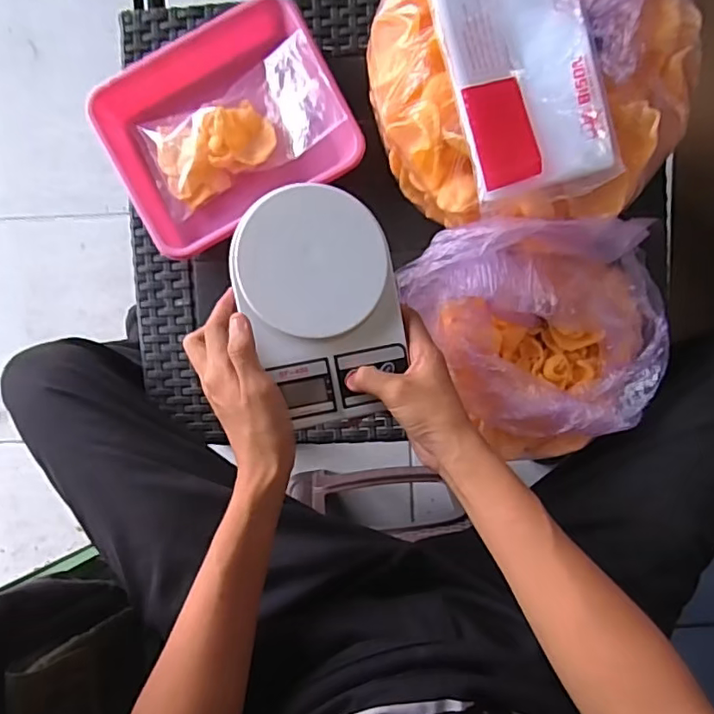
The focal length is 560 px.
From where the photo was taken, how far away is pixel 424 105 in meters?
0.48

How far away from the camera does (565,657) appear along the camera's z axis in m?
0.35

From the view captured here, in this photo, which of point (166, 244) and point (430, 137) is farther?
point (166, 244)

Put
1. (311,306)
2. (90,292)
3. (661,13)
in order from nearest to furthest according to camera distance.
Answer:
(311,306), (661,13), (90,292)

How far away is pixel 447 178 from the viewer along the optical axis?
49.4cm

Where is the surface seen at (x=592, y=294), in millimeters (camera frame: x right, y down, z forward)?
(214, -53, 513)

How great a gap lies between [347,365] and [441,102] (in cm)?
22.7

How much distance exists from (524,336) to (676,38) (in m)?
0.26

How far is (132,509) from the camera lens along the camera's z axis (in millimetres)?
459

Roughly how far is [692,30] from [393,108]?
0.25 meters

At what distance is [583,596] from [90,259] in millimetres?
990

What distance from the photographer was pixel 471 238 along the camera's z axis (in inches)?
18.71

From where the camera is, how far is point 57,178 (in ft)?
3.54

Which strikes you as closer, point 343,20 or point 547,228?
point 547,228

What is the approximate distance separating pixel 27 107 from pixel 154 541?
95.3 cm

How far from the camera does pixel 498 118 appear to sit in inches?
17.80

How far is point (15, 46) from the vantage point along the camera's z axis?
1.06 m

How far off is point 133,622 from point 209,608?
13.5 cm

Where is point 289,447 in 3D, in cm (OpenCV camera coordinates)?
(-5.0, 6.9, 40.8)

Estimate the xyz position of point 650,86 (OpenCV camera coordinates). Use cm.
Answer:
(24.1, -21.6, 48.9)

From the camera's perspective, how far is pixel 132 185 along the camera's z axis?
1.862 feet

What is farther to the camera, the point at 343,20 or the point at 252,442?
the point at 343,20

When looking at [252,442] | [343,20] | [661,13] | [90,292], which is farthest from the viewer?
[90,292]
